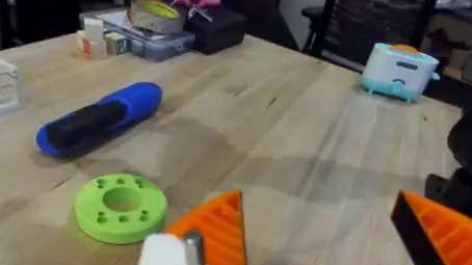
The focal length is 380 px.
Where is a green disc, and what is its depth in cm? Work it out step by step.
Pixel: (121, 206)
Edges: (74, 208), (166, 208)
Apparent size = 166 - 74 = 92 px
Physical size ≈ 8.6 cm
Distance = focal length · physical size / apparent size = 380 · 8.6 / 92 = 35.5 cm
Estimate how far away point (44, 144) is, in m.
0.42
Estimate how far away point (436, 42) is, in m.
1.79
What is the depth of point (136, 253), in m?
0.35
